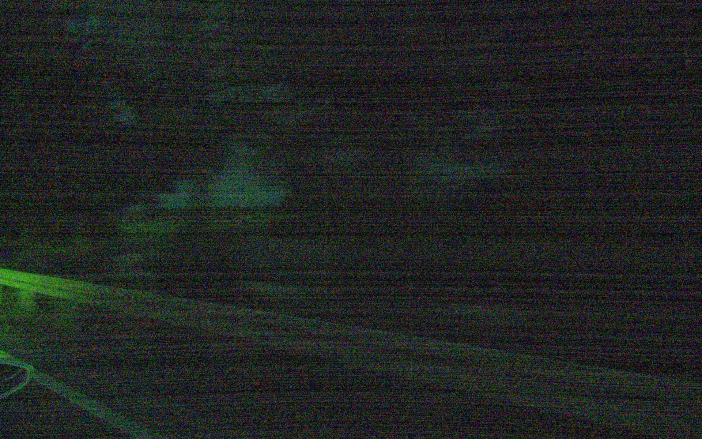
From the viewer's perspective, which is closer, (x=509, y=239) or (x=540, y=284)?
(x=540, y=284)

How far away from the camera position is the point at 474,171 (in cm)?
422

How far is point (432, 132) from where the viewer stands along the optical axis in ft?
15.6

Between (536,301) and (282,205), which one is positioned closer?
(536,301)

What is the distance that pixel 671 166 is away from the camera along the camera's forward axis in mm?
3340

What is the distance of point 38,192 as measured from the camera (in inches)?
462

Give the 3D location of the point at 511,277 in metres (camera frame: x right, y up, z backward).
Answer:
(1.95, -0.60, -4.38)

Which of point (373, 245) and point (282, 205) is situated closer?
point (373, 245)

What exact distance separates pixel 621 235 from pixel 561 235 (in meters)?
0.54

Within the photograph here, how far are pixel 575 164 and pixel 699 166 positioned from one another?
1027 mm

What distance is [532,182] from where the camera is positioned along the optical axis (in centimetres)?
437

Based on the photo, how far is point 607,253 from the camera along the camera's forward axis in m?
3.74

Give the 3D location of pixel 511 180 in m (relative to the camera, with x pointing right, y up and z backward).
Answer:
(1.90, 0.52, -4.26)

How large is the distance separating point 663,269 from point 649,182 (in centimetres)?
82

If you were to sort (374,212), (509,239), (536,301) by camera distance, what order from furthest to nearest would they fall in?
(536,301) → (374,212) → (509,239)

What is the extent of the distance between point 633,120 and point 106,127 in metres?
10.7

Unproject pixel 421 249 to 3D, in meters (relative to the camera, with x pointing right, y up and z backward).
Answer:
(0.95, -0.31, -4.91)

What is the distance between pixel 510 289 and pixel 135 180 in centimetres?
1002

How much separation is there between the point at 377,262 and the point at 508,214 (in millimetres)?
1939

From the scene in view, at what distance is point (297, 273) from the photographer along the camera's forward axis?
51.3ft

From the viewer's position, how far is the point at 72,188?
42.7 ft

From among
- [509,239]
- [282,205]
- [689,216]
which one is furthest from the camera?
[282,205]

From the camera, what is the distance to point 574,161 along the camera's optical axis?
4.55m
